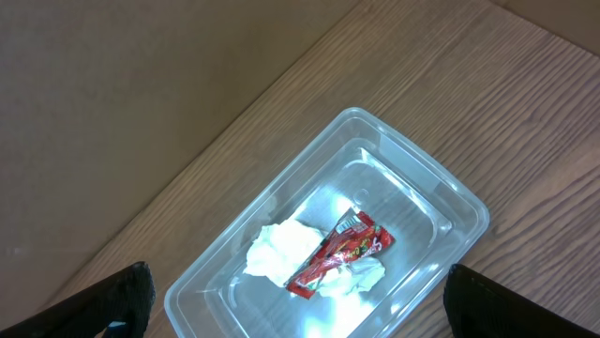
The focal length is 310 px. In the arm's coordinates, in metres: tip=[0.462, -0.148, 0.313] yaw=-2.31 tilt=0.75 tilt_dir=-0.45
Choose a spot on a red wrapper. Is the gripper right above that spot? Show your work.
Red wrapper: at (357, 238)
Going straight down, the gripper lands at: (360, 263)
Gap right in the image ≈ -0.002 m
Gap up in the image ≈ 0.028 m
Image right, in the arm's axes = (cos(yaw), sin(yaw)) = (cos(-2.31), sin(-2.31)) = (-0.674, -0.739)
Image up, in the arm's axes = (-sin(yaw), cos(yaw)) = (0.739, -0.674)
Move = gap right × image right + gap up × image up = -0.002 × (-0.674, -0.739) + 0.028 × (0.739, -0.674) = (0.022, -0.017) m
Goal = tip + move = (0.462, -0.148) + (0.022, -0.017) = (0.484, -0.165) m
Distance to move = √(0.022² + (-0.017)²) = 0.028 m
Lined up (within 0.02 m)? 0.028 ≥ 0.02, so no
